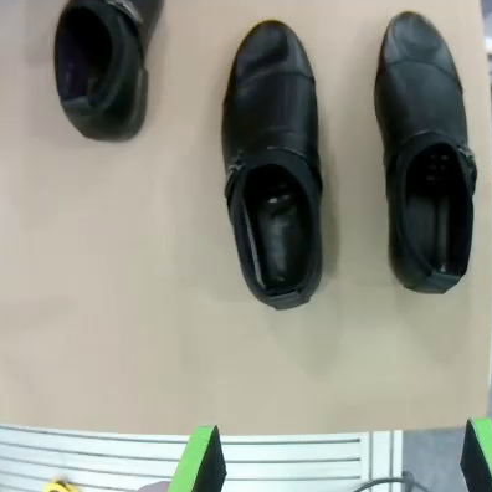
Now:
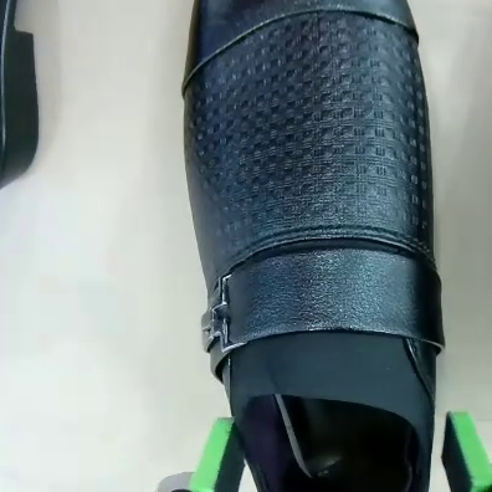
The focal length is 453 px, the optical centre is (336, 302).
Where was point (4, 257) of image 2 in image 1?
[103, 185]
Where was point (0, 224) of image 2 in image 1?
[107, 166]
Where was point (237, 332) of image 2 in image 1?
[243, 163]
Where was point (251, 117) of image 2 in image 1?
[253, 104]
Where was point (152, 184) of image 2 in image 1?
[199, 148]
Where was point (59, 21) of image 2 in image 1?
[163, 70]
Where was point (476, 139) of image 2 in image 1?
[347, 129]
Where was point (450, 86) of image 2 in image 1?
[334, 107]
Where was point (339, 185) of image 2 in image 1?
[282, 119]
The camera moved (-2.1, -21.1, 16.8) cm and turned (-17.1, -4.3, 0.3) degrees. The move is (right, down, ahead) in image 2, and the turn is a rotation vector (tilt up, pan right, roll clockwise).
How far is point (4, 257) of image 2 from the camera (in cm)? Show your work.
Match in image 1: (103, 185)
Lens distortion: too large to triangulate
Depth ≈ 20.6 cm
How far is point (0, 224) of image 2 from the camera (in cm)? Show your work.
Match in image 1: (107, 166)
Lens distortion: too large to triangulate
Depth ≈ 19.7 cm
